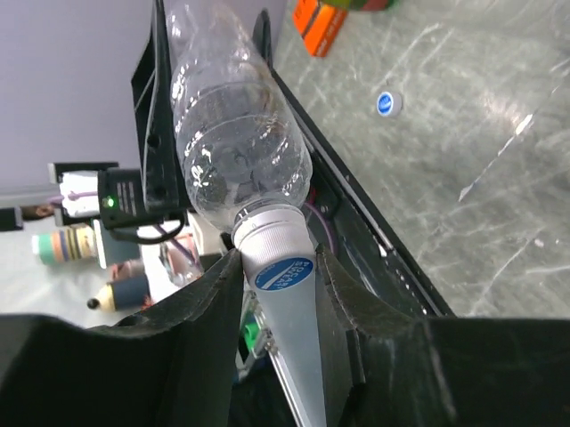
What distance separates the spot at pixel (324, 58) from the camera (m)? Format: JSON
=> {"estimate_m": 0.575}
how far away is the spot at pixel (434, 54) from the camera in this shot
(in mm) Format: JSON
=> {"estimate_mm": 392}
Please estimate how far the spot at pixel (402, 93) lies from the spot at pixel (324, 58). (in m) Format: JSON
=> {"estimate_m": 0.190}
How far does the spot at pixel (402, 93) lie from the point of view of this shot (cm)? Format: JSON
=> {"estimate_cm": 44.0}
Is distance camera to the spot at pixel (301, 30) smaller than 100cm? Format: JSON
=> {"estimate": true}
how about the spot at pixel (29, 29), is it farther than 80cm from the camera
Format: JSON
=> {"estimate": false}
